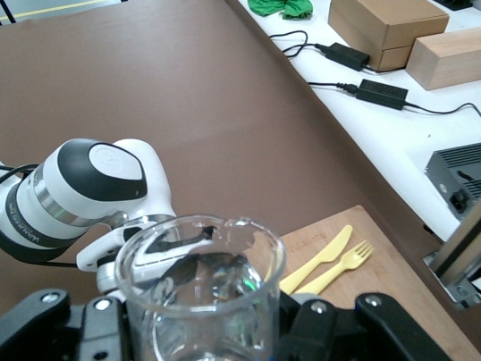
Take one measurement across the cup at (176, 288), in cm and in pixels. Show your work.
Actual size ≈ 5.3 cm
Edge pixels: (119, 288), (278, 288)
Size in the image = 278 - 119 = 159 px
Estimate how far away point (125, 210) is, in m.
0.408
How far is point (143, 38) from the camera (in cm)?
103.0
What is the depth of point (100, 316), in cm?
10.5
